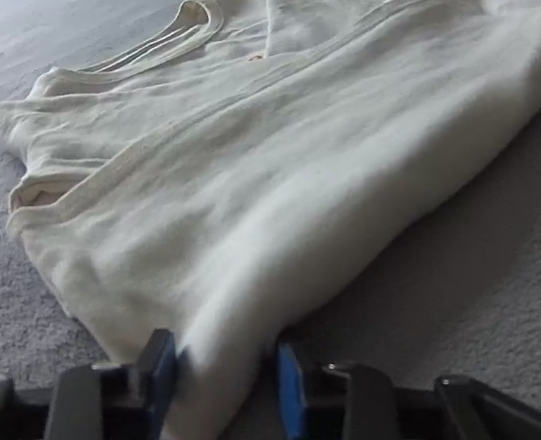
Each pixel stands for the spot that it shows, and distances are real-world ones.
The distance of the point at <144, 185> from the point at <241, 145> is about 5 centimetres.
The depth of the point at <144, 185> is 22 centimetres.
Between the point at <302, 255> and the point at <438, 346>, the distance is 5 centimetres.
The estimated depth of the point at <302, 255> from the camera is 16 centimetres.
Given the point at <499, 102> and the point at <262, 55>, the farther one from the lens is the point at <262, 55>.
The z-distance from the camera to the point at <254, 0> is 44 centimetres.
